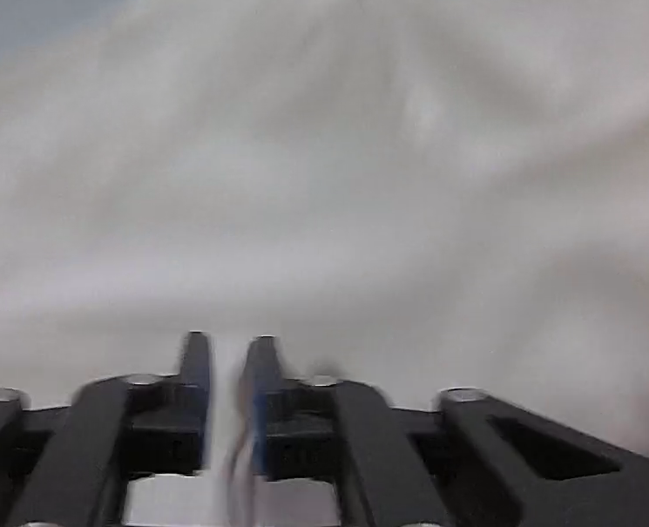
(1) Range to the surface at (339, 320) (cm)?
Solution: 21.0 centimeters
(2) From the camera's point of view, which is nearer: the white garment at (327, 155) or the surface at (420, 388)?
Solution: The surface at (420, 388)
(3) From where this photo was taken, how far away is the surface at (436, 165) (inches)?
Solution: 8.7 inches
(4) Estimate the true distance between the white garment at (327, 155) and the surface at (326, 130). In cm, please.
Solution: 1.1 centimeters
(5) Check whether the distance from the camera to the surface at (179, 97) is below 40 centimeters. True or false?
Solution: True
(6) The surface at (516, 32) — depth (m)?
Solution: 0.233 meters
